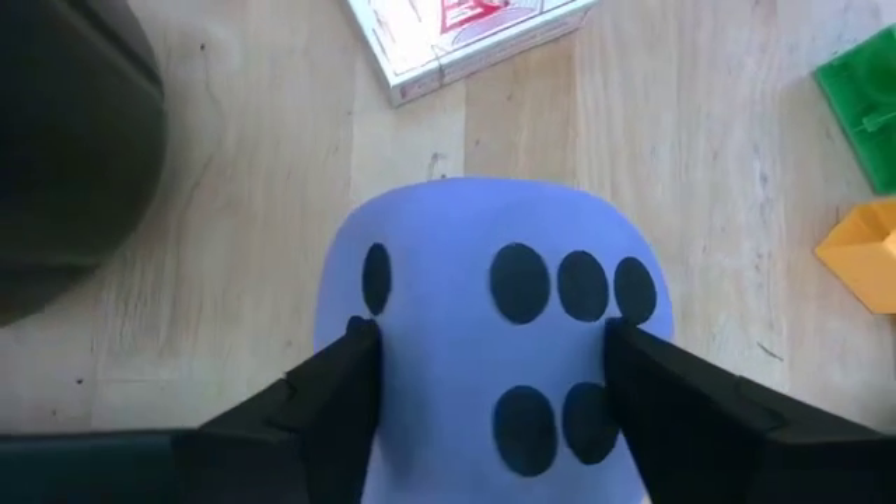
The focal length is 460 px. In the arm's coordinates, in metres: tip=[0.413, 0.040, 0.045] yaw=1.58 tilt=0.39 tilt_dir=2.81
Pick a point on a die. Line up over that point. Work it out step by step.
Die: pixel (490, 364)
Going straight down, the gripper lands at: (493, 335)
Error right in the picture ≈ -0.005 m
Error up in the picture ≈ -0.001 m
Picture right, in the arm's axes = (cos(yaw), sin(yaw)) = (cos(1.58), sin(1.58)) = (-0.009, 1.000)
Picture up, in the arm's axes = (-sin(yaw), cos(yaw)) = (-1.000, -0.009)
Move = error right × picture right + error up × picture up = -0.005 × (-0.009, 1.000) + (-0.001) × (-1.000, -0.009) = (0.001, -0.005) m
Goal = tip + move = (0.413, 0.040) + (0.001, -0.005) = (0.414, 0.035) m
Length of the move = √(0.001² + (-0.005)²) = 0.005 m
Lined up before the move (within 0.02 m)? 0.005 < 0.02, so yes
